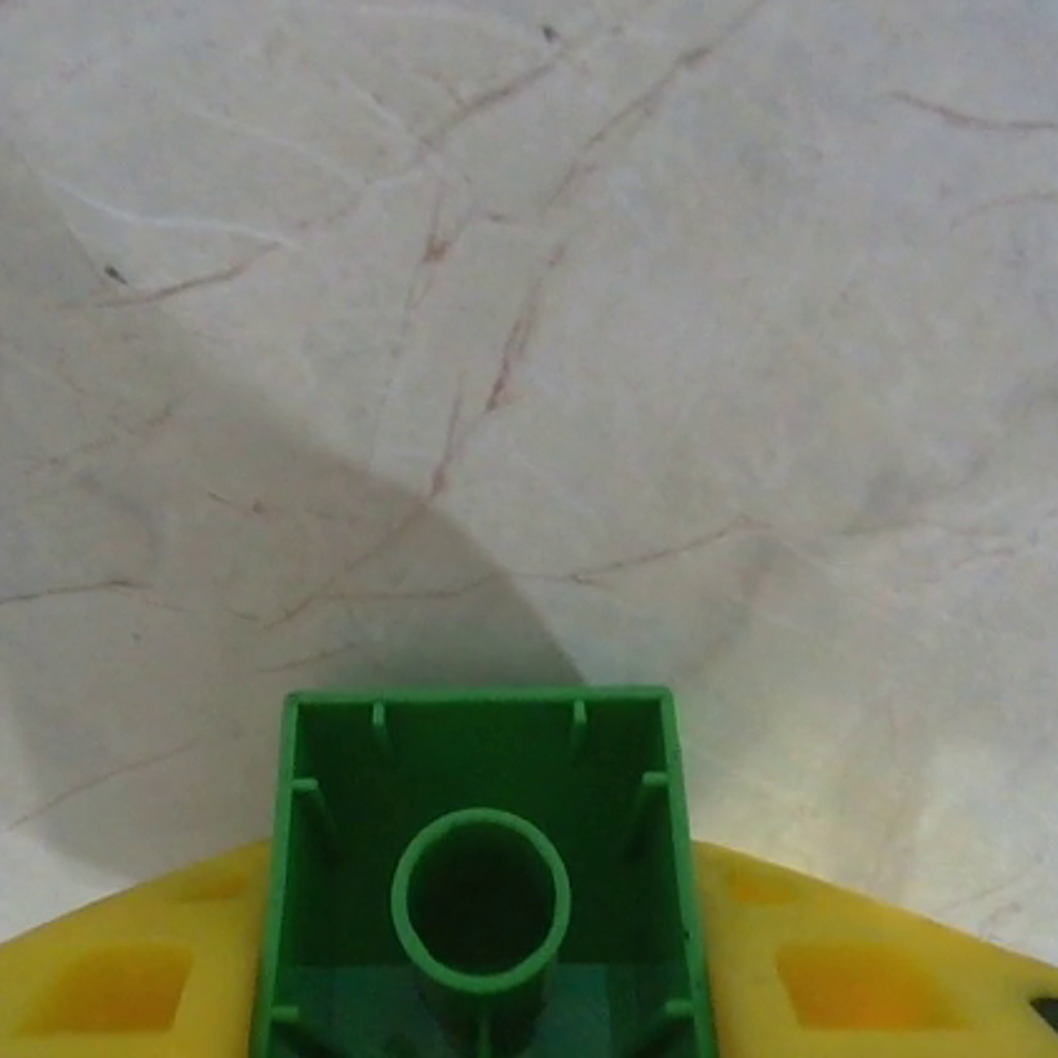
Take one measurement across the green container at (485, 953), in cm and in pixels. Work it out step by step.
Actual size ≈ 3.0 cm
Opposite edges: (270, 907), (696, 904)
Size in pixels = √((696 − 270)² + (907 − 904)²) = 426 px
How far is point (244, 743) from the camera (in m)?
0.090
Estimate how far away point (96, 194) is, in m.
0.074
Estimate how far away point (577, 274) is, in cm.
7.4
